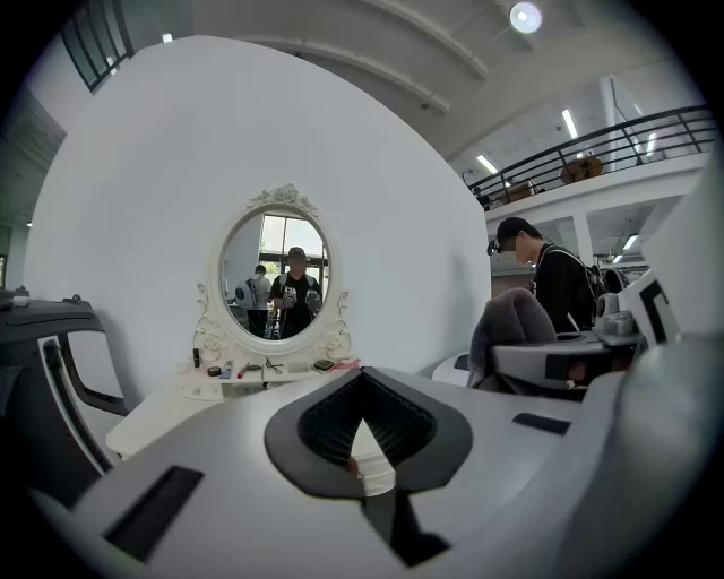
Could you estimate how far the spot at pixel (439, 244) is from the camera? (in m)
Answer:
1.03
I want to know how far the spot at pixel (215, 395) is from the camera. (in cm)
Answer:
42
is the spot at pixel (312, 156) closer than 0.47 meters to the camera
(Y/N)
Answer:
N
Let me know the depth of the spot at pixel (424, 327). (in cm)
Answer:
95
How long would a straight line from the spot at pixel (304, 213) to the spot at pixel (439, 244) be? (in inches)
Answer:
32
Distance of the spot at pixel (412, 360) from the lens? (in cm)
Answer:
91
